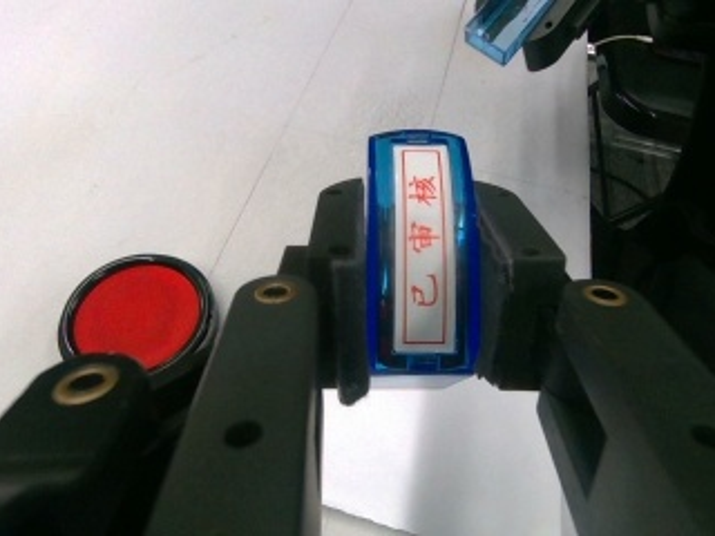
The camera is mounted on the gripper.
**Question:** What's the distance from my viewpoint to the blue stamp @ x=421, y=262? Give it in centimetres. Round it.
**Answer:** 10 centimetres

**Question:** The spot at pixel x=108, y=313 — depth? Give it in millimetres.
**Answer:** 227 millimetres

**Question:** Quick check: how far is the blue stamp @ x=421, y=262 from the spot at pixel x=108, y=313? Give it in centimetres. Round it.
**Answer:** 18 centimetres

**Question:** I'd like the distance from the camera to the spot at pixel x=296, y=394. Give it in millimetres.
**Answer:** 60 millimetres

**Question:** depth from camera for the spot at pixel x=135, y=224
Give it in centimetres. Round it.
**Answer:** 27 centimetres

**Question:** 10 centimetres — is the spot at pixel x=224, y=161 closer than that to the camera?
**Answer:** no

